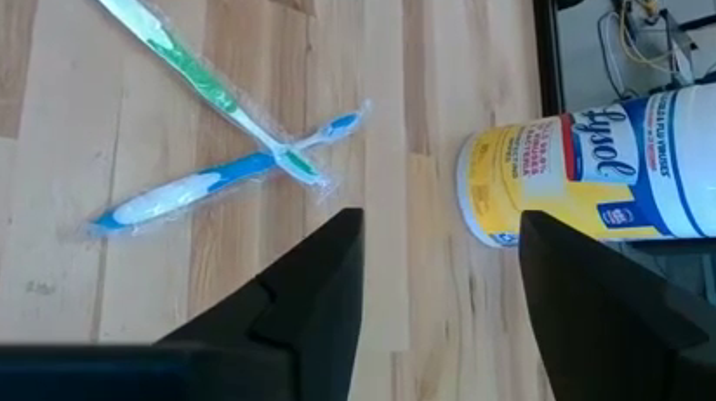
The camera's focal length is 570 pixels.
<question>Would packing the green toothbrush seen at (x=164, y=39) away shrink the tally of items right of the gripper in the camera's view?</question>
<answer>no</answer>
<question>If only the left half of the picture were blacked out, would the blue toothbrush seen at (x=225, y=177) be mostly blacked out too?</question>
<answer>yes</answer>
